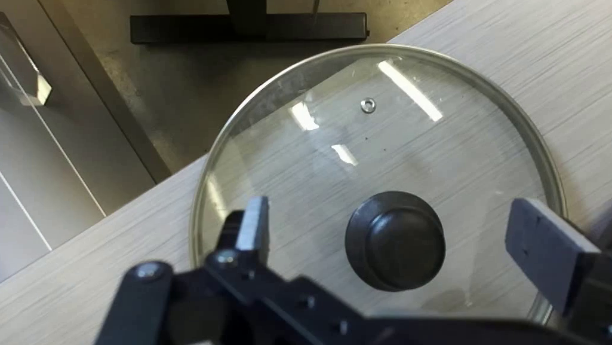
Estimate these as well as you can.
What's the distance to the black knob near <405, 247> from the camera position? 23.4 cm
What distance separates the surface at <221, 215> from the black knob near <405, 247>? 12.4 cm
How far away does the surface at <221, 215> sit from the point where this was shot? 29.2 cm
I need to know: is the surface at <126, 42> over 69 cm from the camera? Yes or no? Yes
